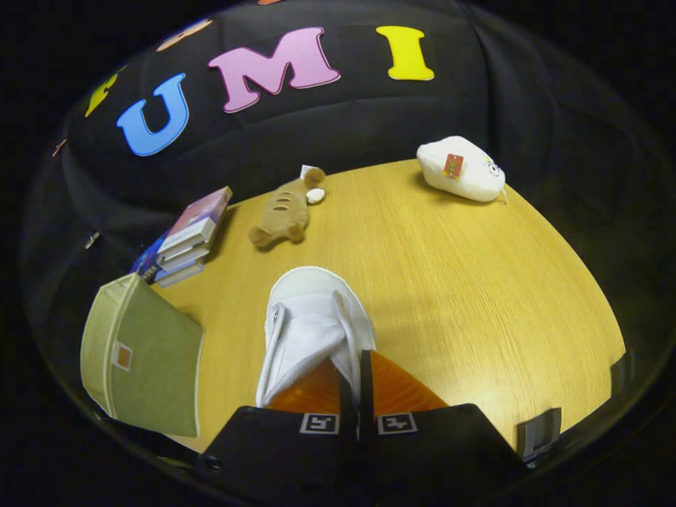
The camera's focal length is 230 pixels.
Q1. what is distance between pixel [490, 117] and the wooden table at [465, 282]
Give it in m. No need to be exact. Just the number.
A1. 0.77

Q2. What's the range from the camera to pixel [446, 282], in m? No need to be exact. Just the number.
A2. 0.28

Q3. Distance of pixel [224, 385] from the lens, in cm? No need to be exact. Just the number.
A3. 25

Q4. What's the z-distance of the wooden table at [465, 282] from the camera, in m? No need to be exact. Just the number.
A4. 0.27

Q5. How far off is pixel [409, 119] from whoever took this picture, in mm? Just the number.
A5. 580

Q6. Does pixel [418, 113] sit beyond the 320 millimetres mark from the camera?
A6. yep

